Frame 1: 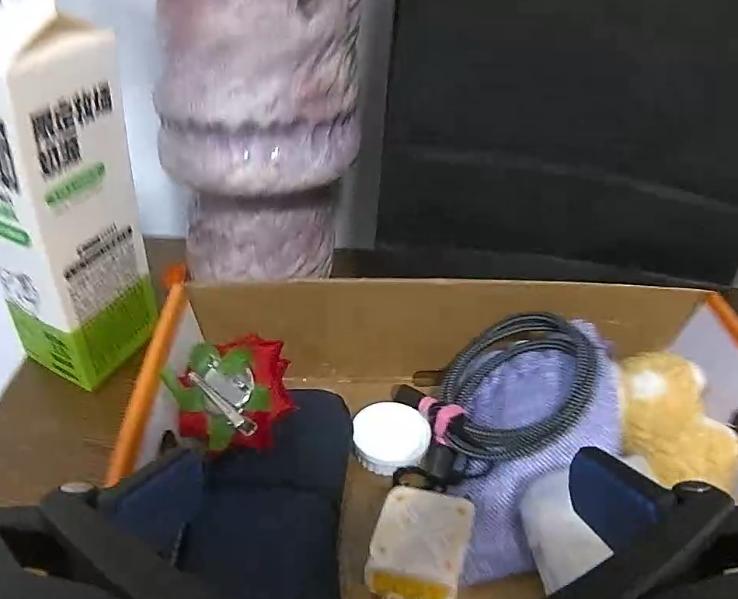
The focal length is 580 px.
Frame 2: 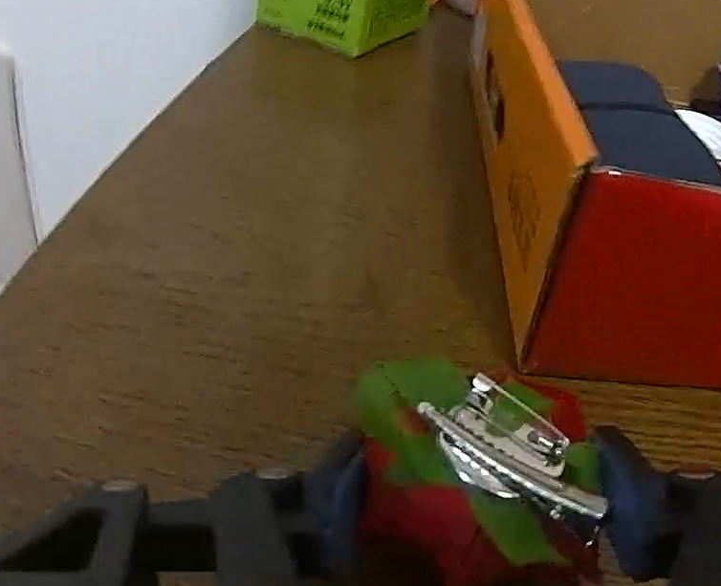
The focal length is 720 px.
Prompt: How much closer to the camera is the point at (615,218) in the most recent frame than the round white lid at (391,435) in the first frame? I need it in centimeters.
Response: 13 cm

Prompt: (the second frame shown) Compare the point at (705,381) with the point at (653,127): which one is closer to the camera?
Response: the point at (705,381)

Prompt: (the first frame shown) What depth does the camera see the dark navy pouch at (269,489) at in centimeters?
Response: about 24 cm

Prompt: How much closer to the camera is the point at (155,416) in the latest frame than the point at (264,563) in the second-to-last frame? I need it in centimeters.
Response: 3 cm

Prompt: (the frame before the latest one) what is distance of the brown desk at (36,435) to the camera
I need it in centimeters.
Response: about 29 cm

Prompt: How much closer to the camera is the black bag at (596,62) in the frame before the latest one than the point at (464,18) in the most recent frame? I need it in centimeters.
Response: 13 cm

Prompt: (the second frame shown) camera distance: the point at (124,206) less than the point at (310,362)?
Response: nope

